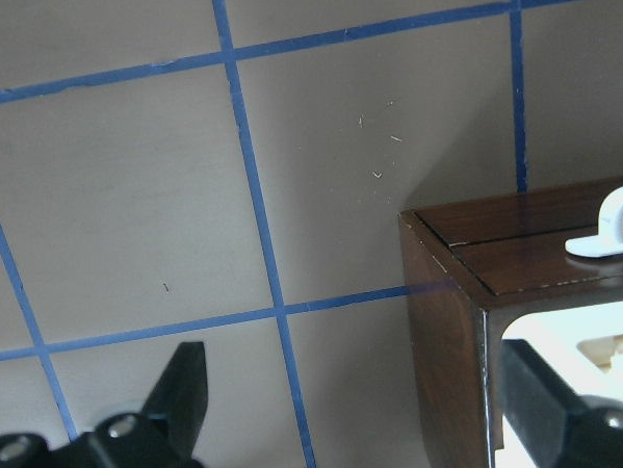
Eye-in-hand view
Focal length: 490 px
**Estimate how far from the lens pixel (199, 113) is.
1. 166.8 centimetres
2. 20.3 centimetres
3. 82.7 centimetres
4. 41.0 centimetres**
4.

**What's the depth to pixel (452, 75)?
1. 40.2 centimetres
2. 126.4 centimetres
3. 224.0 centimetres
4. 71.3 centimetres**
1.

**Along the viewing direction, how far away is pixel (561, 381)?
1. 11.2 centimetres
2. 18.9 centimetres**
1.

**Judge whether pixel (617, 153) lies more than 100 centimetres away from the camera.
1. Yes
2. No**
2.

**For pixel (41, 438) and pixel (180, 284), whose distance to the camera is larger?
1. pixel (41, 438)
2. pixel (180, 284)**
2.

